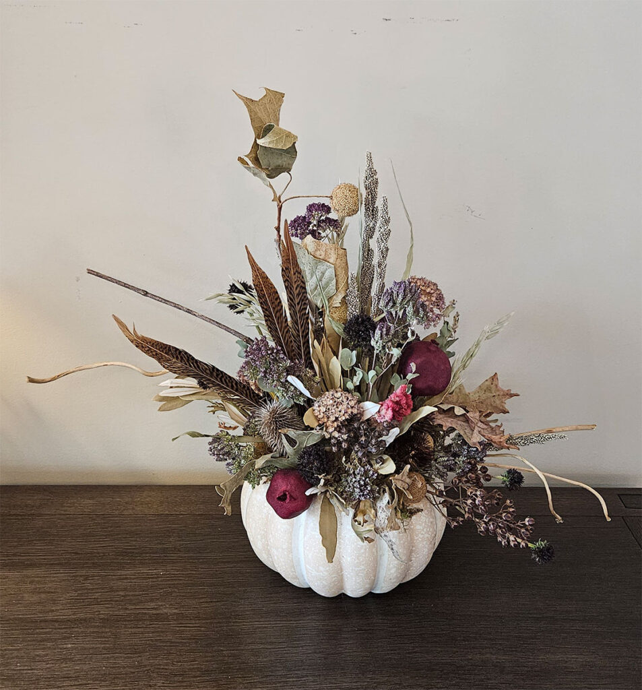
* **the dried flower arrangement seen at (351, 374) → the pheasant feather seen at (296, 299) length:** 102 mm
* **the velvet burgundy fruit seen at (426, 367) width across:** 58 mm
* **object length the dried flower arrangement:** 568 mm
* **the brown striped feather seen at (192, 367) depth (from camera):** 940 mm
